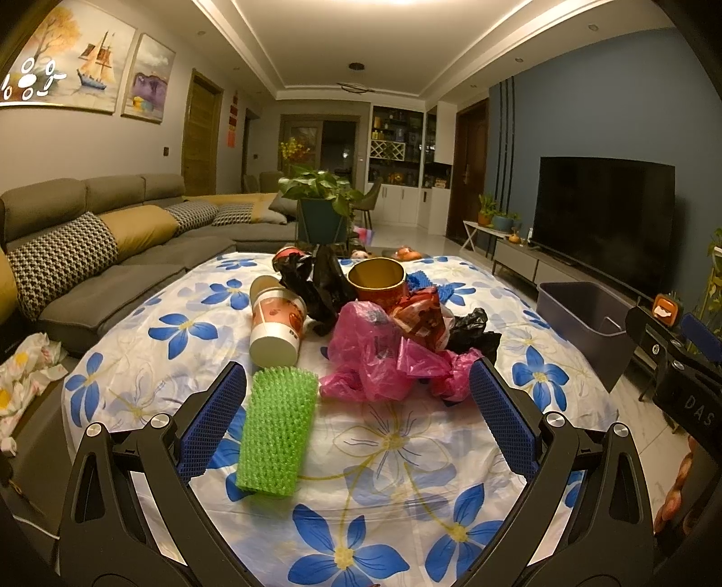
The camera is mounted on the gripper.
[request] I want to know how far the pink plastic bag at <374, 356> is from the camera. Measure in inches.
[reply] Maybe 9.7 inches.
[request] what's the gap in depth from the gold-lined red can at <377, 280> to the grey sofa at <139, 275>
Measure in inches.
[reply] I'd say 20.2 inches.
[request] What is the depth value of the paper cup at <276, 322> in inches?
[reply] 11.1 inches or so.
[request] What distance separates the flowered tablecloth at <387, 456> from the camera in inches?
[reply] It's roughly 8.5 inches from the lens.
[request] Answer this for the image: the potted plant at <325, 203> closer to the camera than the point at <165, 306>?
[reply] nope
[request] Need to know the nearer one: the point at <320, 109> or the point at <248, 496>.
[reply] The point at <248, 496> is nearer.
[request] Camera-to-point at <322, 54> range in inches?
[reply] Roughly 106.2 inches.
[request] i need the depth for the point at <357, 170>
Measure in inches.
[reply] The camera is 194.3 inches from the point at <357, 170>.
